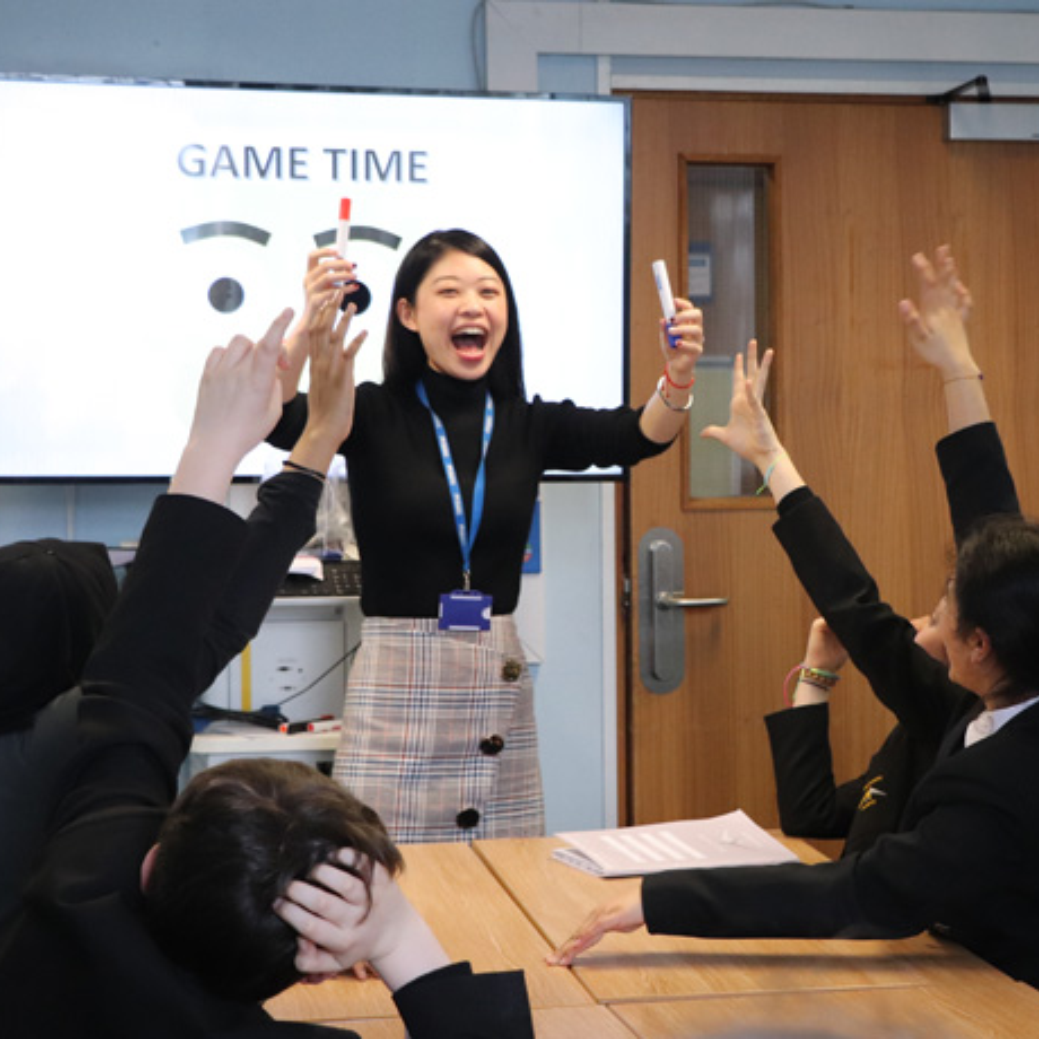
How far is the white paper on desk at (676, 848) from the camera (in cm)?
245.7
